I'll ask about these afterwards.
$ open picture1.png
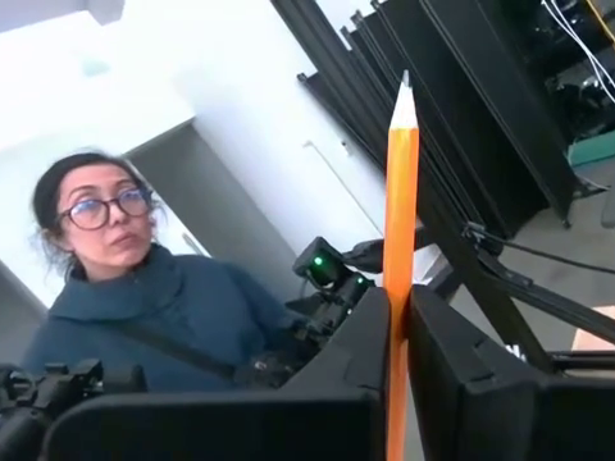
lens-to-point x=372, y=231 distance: 3.30 metres
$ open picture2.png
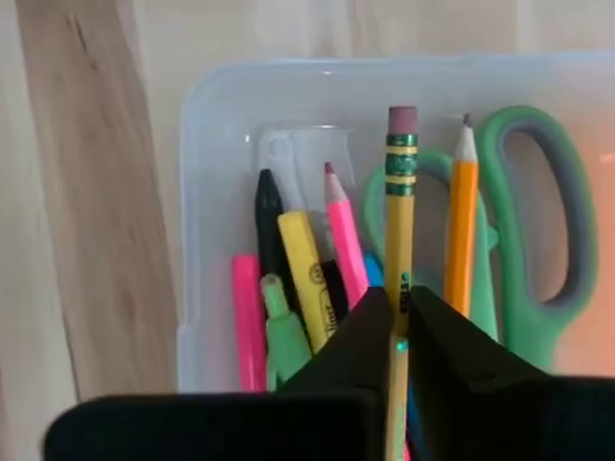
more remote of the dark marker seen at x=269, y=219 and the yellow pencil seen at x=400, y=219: The dark marker
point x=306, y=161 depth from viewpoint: 0.14 metres
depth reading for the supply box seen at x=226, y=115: 0.15 metres
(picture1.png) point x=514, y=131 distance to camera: 2.51 metres
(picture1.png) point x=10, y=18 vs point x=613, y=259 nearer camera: Point x=613, y=259
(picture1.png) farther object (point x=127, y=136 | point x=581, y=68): Point x=127, y=136
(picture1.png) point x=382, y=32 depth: 2.54 metres
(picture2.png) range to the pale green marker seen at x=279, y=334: 0.13 metres
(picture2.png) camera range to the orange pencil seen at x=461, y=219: 0.11 metres
